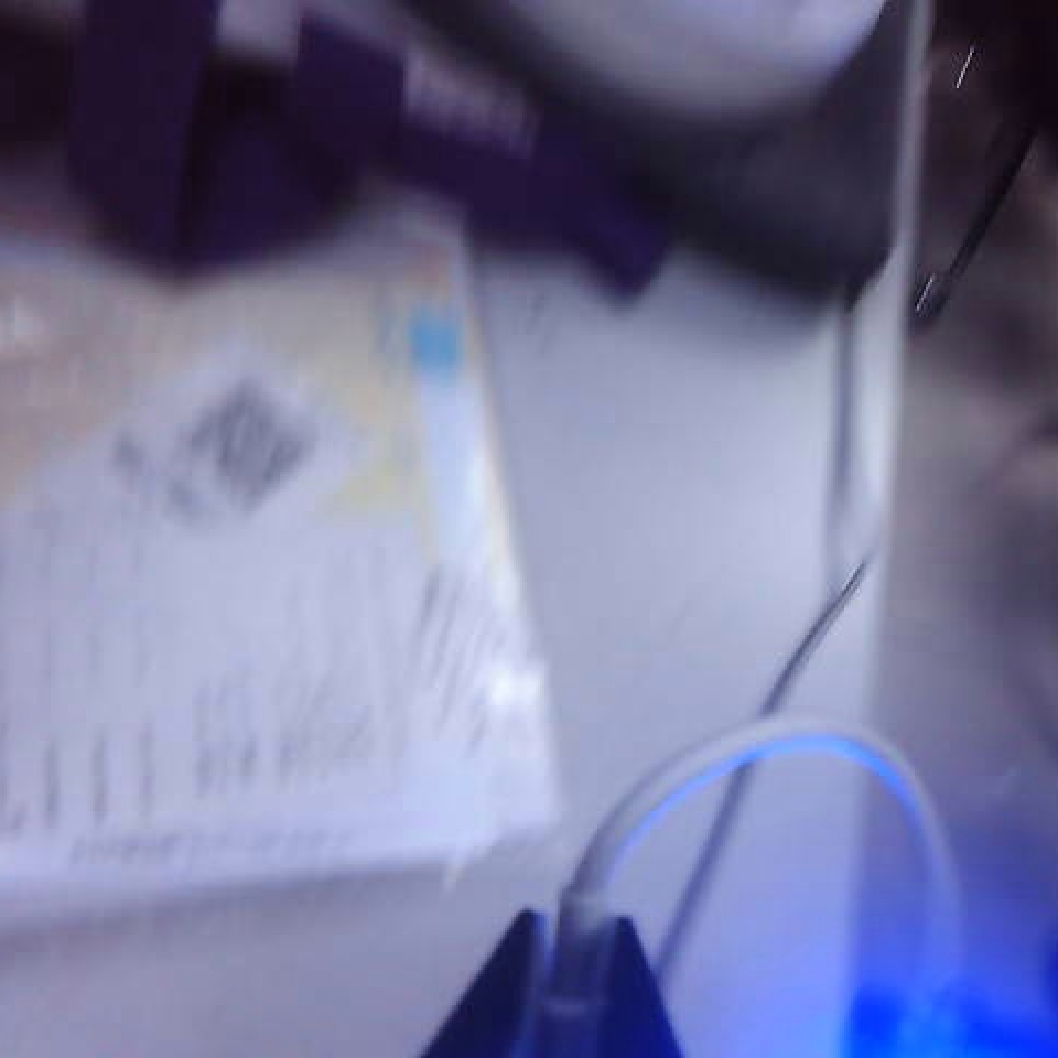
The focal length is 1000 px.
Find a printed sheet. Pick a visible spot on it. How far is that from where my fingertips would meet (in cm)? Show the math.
Where the fingertips would meet: at (571, 932), depth: about 9.5 cm
Printed sheet: at (232, 640), depth: about 27.3 cm
Forward = object depth - fingertip depth = 27.3 - 9.5 = 17.8 cm
Right of the fingertips: about -10.9 cm
Down from the fingertips: about -0.8 cm
Straight-line distance = sqrt(forward^2 + right^2 + down^2) = sqrt(17.8^2 + (-10.9)^2 + (-0.8)^2) = 20.9 cm
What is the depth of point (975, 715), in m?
1.22
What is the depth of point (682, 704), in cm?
33.0
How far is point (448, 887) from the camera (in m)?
0.28
